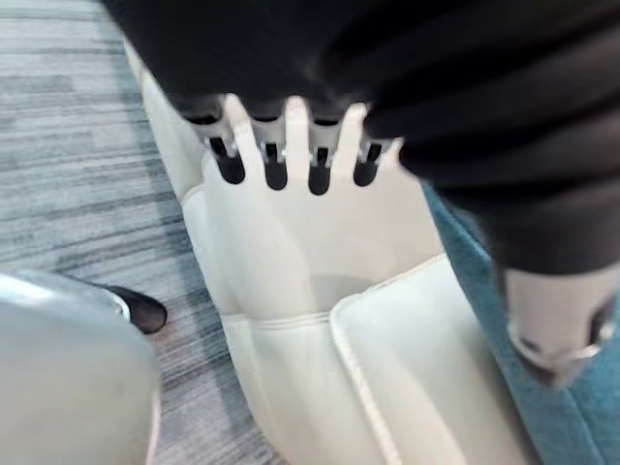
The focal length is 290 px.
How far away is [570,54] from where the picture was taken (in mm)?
42

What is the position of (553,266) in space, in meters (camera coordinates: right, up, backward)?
(0.055, -0.006, -0.067)

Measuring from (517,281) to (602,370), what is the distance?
62 mm

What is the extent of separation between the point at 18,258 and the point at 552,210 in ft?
2.10

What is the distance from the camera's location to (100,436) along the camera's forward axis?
0.542 feet

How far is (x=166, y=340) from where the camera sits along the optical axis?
1.649ft

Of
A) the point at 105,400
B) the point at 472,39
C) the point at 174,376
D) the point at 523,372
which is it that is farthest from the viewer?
the point at 174,376

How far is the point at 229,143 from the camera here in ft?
0.37

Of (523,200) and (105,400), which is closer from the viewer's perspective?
(523,200)

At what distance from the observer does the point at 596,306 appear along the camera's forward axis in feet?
0.25

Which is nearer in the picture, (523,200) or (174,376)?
(523,200)

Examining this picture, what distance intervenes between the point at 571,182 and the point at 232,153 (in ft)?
0.36

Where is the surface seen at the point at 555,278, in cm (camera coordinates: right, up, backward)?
(5.9, -0.9, -7.2)

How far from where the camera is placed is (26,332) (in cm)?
14.9

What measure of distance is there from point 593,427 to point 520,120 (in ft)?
0.38

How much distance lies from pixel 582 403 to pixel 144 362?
0.26m

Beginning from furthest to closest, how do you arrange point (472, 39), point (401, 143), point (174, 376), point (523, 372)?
point (174, 376)
point (523, 372)
point (401, 143)
point (472, 39)

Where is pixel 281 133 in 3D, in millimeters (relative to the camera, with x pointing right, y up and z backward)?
(-16, 48, -127)

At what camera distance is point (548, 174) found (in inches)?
2.47

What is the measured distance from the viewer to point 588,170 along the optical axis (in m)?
0.06

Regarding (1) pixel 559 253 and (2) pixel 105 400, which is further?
(2) pixel 105 400

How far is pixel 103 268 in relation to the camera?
487 mm

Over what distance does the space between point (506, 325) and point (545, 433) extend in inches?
1.85
